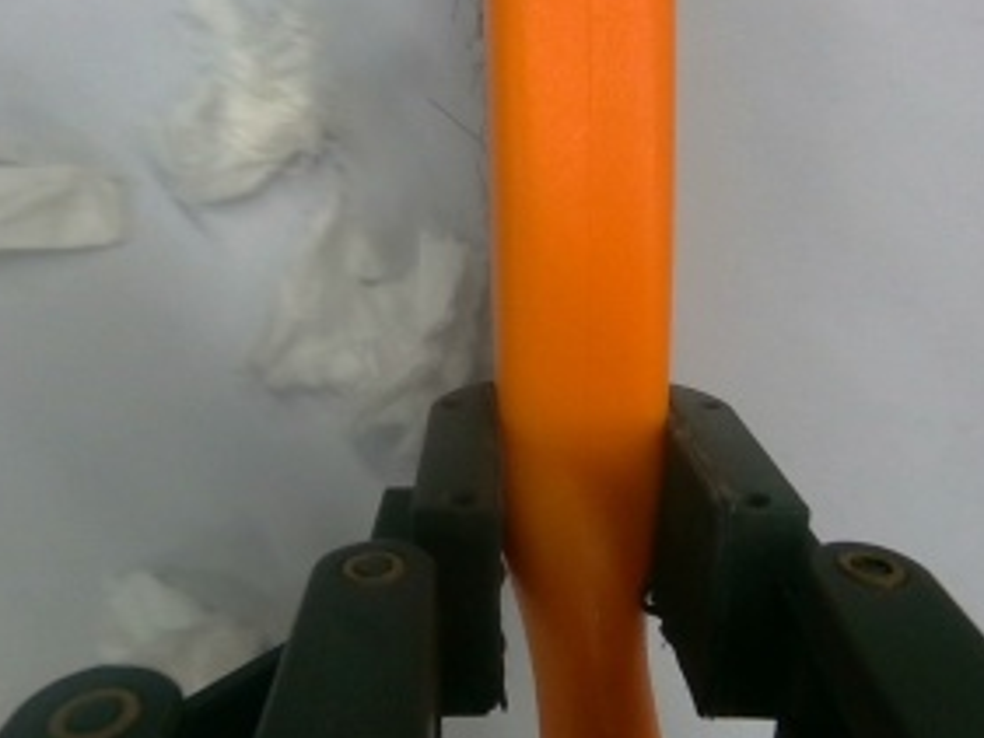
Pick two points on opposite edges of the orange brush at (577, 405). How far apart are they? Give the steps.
Actual size ≈ 2.1 cm
Edges: (499, 405), (667, 405)
Size in the image = 667 - 499 = 168 px
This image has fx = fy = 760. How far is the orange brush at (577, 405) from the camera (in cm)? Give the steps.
Depth = focal length * actual size / size in the image = 760 * 2.1 / 168 = 9.5 cm
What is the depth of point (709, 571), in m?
0.08
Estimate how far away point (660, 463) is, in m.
0.10
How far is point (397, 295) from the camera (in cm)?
16.5
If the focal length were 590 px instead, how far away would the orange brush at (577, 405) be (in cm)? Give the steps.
Depth = focal length * actual size / size in the image = 590 * 2.1 / 168 = 7.4 cm
